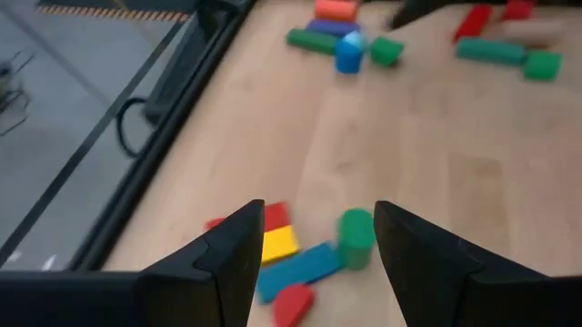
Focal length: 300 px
Question: Find the gripper displacement, left-right and up-down in the camera view, that aligns it with the green cylinder. Report lengths in metres.
Answer: 0.033 m right, 0.058 m down

Question: Measured only along the gripper's pointing direction, how far away from the fingertips is the green cylinder? Report lengths in metres.
Answer: 0.078 m

